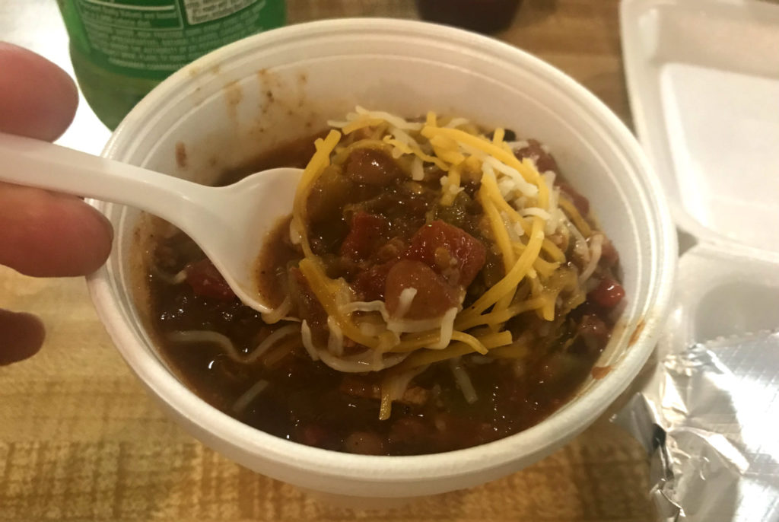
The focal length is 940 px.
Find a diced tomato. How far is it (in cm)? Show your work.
Location: (450, 253)
Edge pixels: (412, 237), (483, 265)
Apparent span = √((483 − 412)² + (265 − 237)²) = 76 px
Physical span ≈ 1.3 cm
Depth = focal length × physical span / apparent span = 940 × 1.3 / 76 = 16.1 cm
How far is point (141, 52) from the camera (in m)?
0.200
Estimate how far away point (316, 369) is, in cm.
17.5
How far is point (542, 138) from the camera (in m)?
0.200
